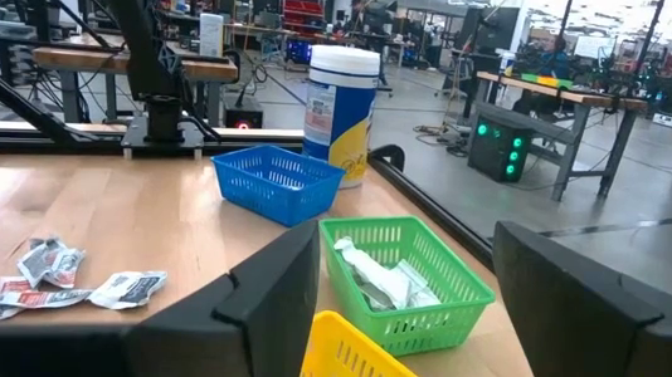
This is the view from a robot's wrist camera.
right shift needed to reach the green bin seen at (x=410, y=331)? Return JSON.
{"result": true}
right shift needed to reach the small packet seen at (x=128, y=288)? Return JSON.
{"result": false}
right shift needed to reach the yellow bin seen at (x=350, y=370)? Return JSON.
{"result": false}
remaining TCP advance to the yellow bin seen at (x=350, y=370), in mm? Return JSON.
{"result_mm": 112}
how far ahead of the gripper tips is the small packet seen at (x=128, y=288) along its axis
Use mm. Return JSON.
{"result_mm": 213}
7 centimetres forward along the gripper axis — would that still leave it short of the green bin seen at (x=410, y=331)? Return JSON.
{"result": true}
